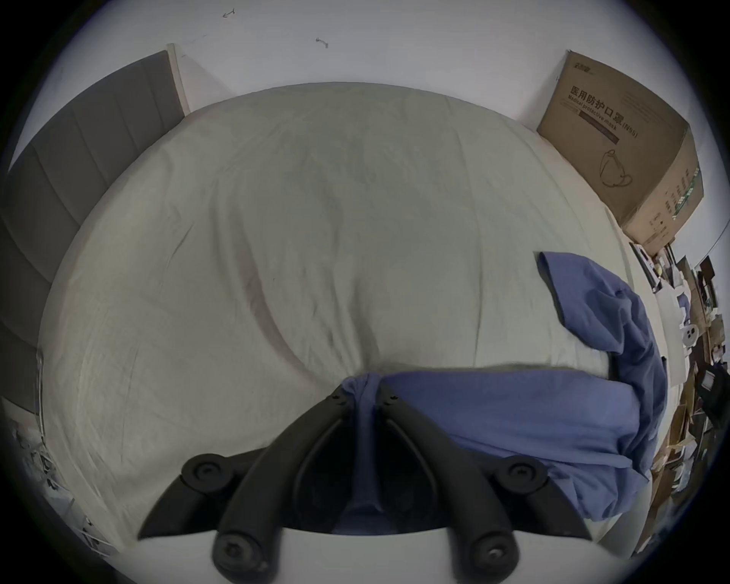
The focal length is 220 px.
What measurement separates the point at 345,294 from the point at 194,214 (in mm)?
179

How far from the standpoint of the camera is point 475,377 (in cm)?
11.9

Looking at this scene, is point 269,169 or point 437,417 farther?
point 269,169

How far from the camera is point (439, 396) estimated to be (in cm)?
11.6

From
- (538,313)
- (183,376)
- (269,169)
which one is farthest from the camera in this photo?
(269,169)

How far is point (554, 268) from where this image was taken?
16.2cm

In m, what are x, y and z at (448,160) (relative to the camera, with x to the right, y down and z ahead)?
(0.107, -0.171, 0.233)

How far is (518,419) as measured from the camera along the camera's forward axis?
0.365 ft

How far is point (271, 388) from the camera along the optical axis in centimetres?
10.6

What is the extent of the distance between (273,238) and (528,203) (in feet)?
0.981

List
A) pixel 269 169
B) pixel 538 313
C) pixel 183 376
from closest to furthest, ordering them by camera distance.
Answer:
pixel 183 376 → pixel 538 313 → pixel 269 169

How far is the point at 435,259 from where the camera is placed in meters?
0.154

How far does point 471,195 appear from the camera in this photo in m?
0.199

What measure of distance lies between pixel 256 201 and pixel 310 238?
0.076 meters

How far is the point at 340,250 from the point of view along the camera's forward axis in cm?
15.1

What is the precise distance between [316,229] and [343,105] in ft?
1.196

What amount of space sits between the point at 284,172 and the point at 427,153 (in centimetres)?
17.8

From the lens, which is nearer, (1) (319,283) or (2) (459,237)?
(1) (319,283)

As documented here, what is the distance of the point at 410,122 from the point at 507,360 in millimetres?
385

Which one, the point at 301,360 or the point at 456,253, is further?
the point at 456,253

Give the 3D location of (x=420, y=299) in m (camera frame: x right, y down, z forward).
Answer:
(0.036, 0.004, 0.138)

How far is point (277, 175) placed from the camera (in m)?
0.191

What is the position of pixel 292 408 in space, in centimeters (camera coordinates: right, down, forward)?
(-3.9, 6.3, 10.2)
